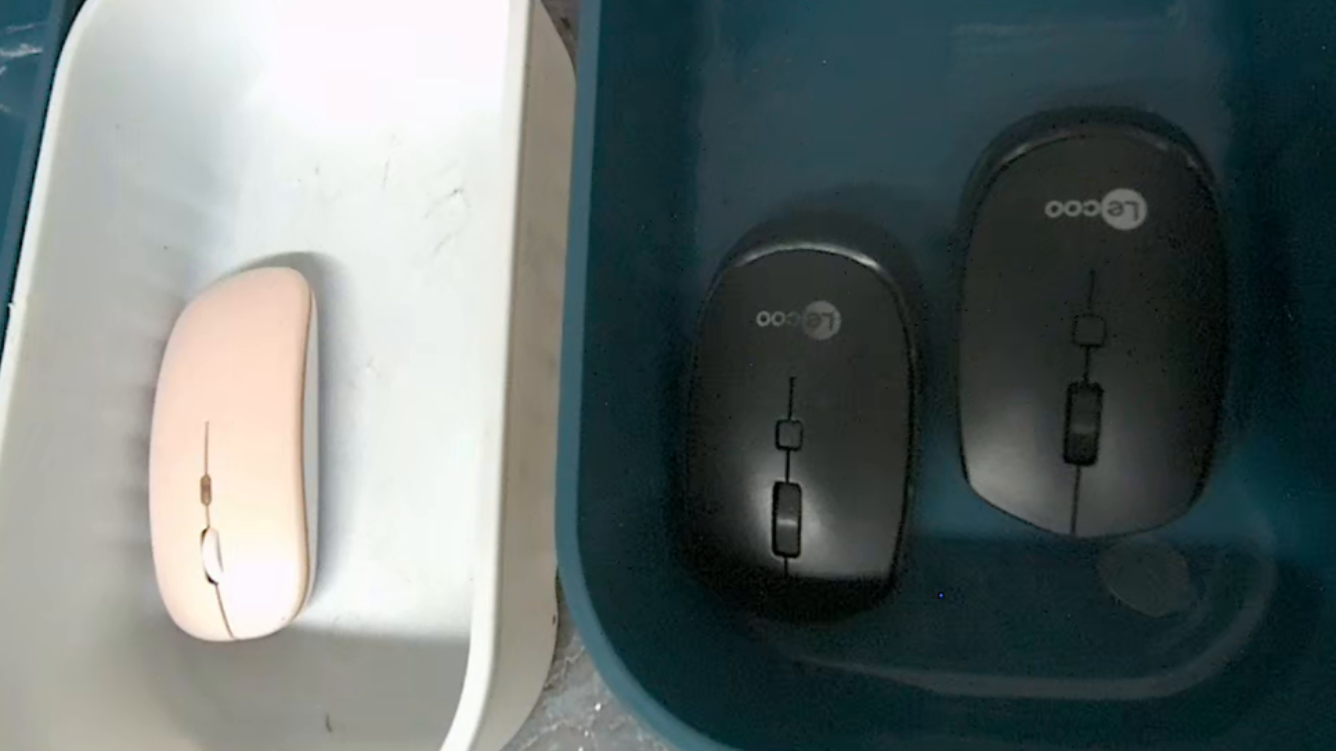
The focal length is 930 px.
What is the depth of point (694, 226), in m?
0.268
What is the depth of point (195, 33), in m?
0.302
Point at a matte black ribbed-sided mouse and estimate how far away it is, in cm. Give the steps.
Position in the image: (795, 480)
Edge pixels: (689, 418), (914, 436)
Size in pixels = sqrt((914 - 689)**2 + (436 - 418)**2) = 226 px
True size ~ 5.3 cm
Depth = focal length * true size / size in pixels = 930 * 5.3 / 226 = 21.8 cm
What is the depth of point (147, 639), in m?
0.291
